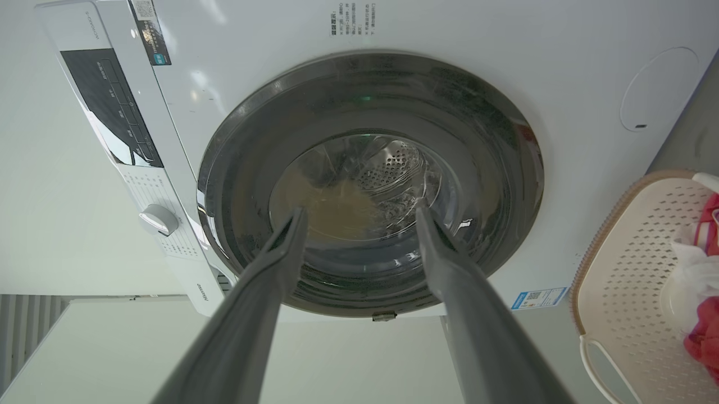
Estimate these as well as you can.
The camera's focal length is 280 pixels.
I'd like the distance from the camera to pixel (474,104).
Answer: 12.0in, roughly.
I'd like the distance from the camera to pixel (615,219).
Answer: 14.6in, roughly.
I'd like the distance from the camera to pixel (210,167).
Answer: 13.1in, roughly.
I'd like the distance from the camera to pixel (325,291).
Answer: 20.9in, roughly.
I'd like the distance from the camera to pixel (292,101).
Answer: 11.4in, roughly.
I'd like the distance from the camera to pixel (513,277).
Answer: 22.2in, roughly.
